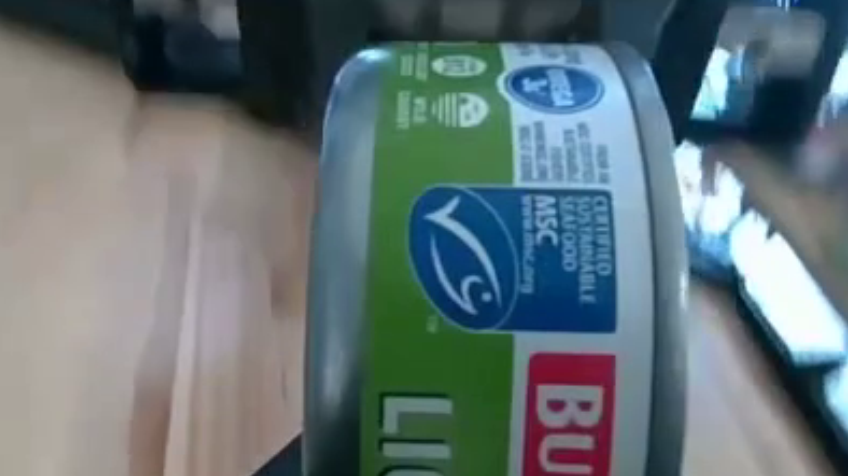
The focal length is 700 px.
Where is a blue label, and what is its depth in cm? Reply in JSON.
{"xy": [511, 246], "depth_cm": 6.4}
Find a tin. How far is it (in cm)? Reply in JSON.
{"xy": [496, 390], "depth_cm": 6.2}
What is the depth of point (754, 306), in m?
0.638
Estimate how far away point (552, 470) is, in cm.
6.3
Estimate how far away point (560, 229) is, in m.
0.064
